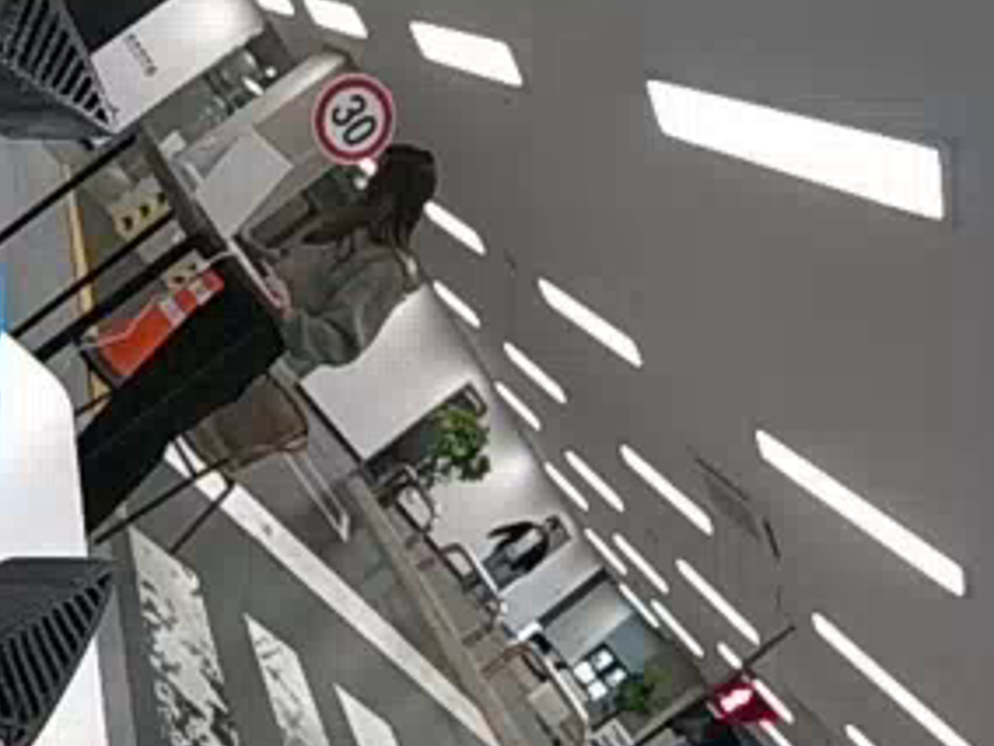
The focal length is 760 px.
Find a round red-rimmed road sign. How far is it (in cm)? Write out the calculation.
Position in the image: (355, 113)
Opposite edges: (353, 75), (353, 162)
Apparent size = 162 - 75 = 87 px
Real size ~ 43.1 cm
Distance = focal length * real size / apparent size = 760 * 43.1 / 87 = 376.5 cm
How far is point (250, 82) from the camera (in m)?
7.27
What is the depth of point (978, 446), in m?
2.82
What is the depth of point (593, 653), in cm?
717.7
